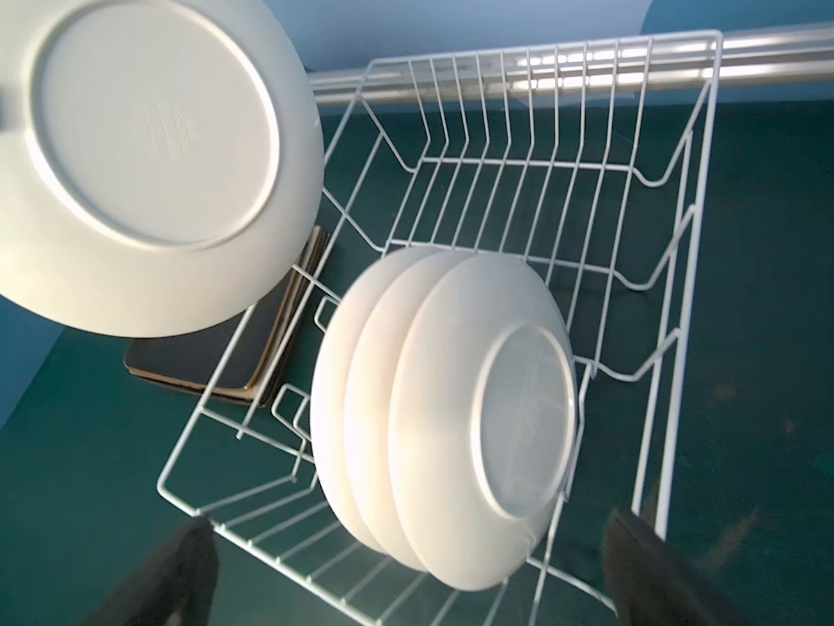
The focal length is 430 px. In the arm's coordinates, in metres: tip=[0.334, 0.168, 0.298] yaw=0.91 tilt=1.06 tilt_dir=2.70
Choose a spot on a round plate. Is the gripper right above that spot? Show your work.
Round plate: at (484, 388)
Spot straight below the gripper: (532, 571)
Error right in the picture ≈ 0.000 m
Error up in the picture ≈ 0.081 m
Picture right, in the arm's axes = (cos(yaw), sin(yaw)) = (cos(0.91), sin(0.91)) = (0.614, 0.790)
Picture up, in the arm's axes = (-sin(yaw), cos(yaw)) = (-0.790, 0.614)
Move = error right × picture right + error up × picture up = 0.000 × (0.614, 0.790) + 0.081 × (-0.790, 0.614) = (-0.064, 0.050) m
New position = tip + move = (0.334, 0.168) + (-0.064, 0.050) = (0.270, 0.218) m
Length of the move = √((-0.064)² + 0.050²) = 0.081 m
Lined up (within 0.02 m)? 0.081 ≥ 0.02, so no
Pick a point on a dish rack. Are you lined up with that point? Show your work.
Dish rack: at (527, 161)
Spot straight below the gripper: (532, 571)
Error right in the picture ≈ 0.050 m
Error up in the picture ≈ 0.359 m
Picture right, in the arm's axes = (cos(yaw), sin(yaw)) = (cos(0.91), sin(0.91)) = (0.614, 0.790)
Picture up, in the arm's axes = (-sin(yaw), cos(yaw)) = (-0.790, 0.614)
Move = error right × picture right + error up × picture up = 0.050 × (0.614, 0.790) + 0.359 × (-0.790, 0.614) = (-0.253, 0.260) m
New position = tip + move = (0.334, 0.168) + (-0.253, 0.260) = (0.081, 0.428) m
Length of the move = √((-0.253)² + 0.260²) = 0.363 m
Lined up (within 0.02 m)? 0.363 ≥ 0.02, so no
